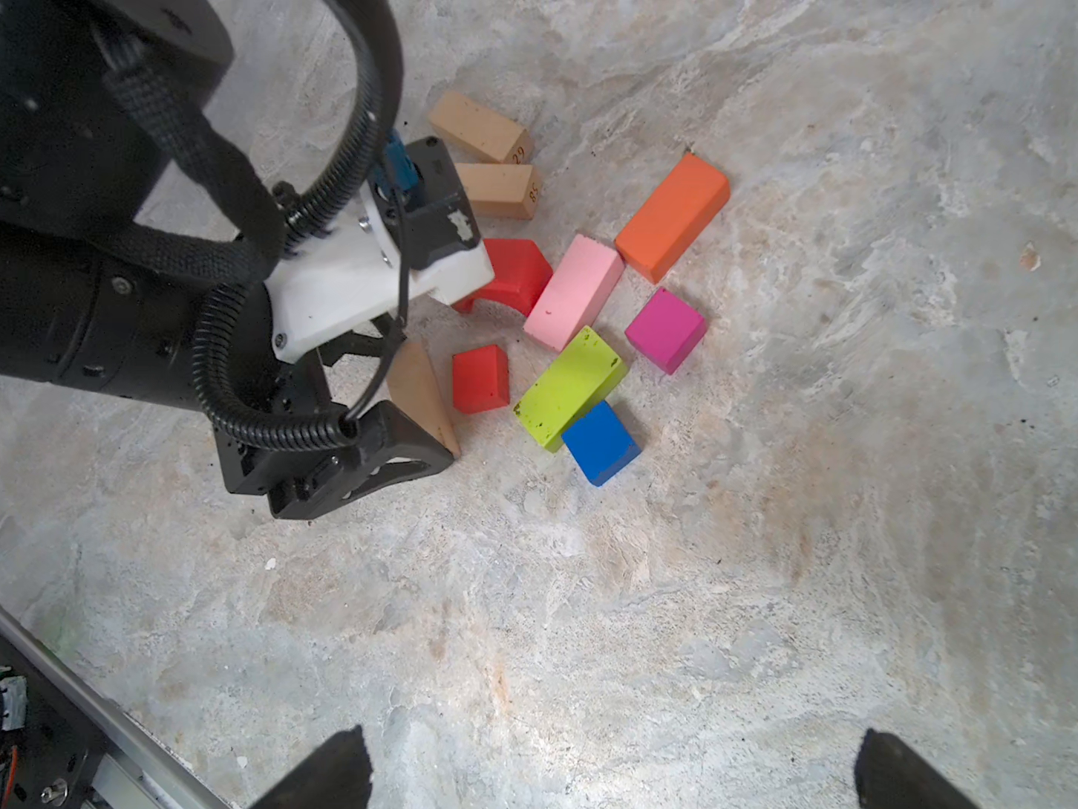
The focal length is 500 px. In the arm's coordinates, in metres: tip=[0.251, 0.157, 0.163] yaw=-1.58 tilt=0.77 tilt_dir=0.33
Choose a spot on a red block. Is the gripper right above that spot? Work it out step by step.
Red block: at (479, 365)
Where the gripper would land: (702, 671)
Gap right in the image ≈ -0.116 m
Gap up in the image ≈ 0.154 m
Image right, in the arm's axes = (cos(yaw), sin(yaw)) = (cos(-1.58), sin(-1.58)) = (-0.009, -1.000)
Image up, in the arm's axes = (-sin(yaw), cos(yaw)) = (1.000, -0.009)
Move = gap right × image right + gap up × image up = -0.116 × (-0.009, -1.000) + 0.154 × (1.000, -0.009) = (0.155, 0.115) m
New position = tip + move = (0.251, 0.157) + (0.155, 0.115) = (0.406, 0.272) m
Length of the move = √(0.155² + 0.115²) = 0.193 m
Lined up (within 0.02 m)? 0.193 ≥ 0.02, so no
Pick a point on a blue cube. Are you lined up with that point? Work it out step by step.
Blue cube: at (602, 446)
Where the gripper would land: (702, 671)
Gap right in the image ≈ -0.043 m
Gap up in the image ≈ 0.102 m
Image right, in the arm's axes = (cos(yaw), sin(yaw)) = (cos(-1.58), sin(-1.58)) = (-0.009, -1.000)
Image up, in the arm's axes = (-sin(yaw), cos(yaw)) = (1.000, -0.009)
Move = gap right × image right + gap up × image up = -0.043 × (-0.009, -1.000) + 0.102 × (1.000, -0.009) = (0.102, 0.042) m
New position = tip + move = (0.251, 0.157) + (0.102, 0.042) = (0.353, 0.199) m
Length of the move = √(0.102² + 0.042²) = 0.110 m
Lined up (within 0.02 m)? 0.110 ≥ 0.02, so no
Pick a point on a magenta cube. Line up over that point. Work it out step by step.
Magenta cube: at (667, 328)
Where the gripper would land: (702, 671)
Gap right in the image ≈ -0.007 m
Gap up in the image ≈ 0.157 m
Image right, in the arm's axes = (cos(yaw), sin(yaw)) = (cos(-1.58), sin(-1.58)) = (-0.009, -1.000)
Image up, in the arm's axes = (-sin(yaw), cos(yaw)) = (1.000, -0.009)
Move = gap right × image right + gap up × image up = -0.007 × (-0.009, -1.000) + 0.157 × (1.000, -0.009) = (0.157, 0.006) m
New position = tip + move = (0.251, 0.157) + (0.157, 0.006) = (0.408, 0.163) m
Length of the move = √(0.157² + 0.006²) = 0.157 m
Lined up before moving (within 0.02 m)? 0.157 ≥ 0.02, so no
